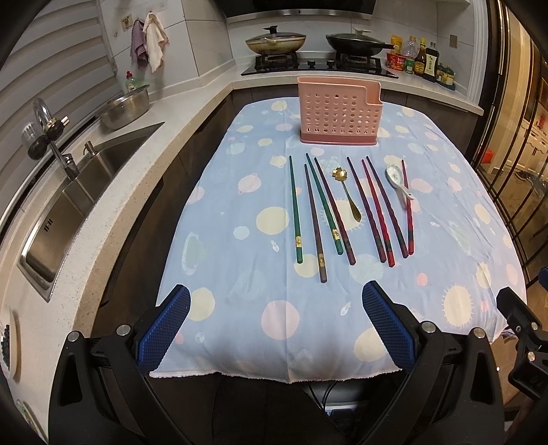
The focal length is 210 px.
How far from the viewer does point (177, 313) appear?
9.2 cm

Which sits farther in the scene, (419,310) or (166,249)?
(166,249)

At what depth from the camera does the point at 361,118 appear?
0.386m

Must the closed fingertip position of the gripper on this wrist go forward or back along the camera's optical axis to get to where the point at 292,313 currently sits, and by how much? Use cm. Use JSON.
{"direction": "forward", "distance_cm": 10.1}

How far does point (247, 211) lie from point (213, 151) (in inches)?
17.16

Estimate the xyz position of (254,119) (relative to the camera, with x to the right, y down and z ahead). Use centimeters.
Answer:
(-5.8, -30.0, 56.2)

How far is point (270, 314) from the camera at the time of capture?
0.769ft

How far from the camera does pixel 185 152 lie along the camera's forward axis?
51.5 centimetres

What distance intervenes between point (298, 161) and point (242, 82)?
60.9 centimetres

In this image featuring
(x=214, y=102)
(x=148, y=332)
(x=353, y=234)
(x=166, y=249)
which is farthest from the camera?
(x=214, y=102)

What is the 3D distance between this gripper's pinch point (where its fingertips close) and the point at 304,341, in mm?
132

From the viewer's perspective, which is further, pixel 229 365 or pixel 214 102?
pixel 214 102

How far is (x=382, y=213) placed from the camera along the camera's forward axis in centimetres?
30.7

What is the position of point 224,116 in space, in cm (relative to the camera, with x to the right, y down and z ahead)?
(-19.8, -41.4, 74.0)

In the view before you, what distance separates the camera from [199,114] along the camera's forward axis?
53.4 cm

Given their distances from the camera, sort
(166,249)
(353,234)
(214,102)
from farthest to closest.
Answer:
(214,102) → (166,249) → (353,234)

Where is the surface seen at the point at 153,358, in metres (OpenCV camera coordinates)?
(-0.050, 0.056, 0.062)

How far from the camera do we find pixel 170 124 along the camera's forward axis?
0.505m

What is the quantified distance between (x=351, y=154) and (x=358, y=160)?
1.04 inches

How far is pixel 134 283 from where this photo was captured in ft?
1.031

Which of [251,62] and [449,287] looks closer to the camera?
[449,287]

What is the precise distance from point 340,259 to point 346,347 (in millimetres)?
117

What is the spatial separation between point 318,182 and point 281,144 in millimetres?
151

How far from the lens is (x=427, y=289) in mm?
221

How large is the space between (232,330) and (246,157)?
1.118ft

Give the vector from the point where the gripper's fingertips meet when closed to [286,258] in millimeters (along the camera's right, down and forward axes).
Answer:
(16, 15, 149)

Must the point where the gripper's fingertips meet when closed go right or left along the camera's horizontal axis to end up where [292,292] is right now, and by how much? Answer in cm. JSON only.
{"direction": "right", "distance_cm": 2.2}
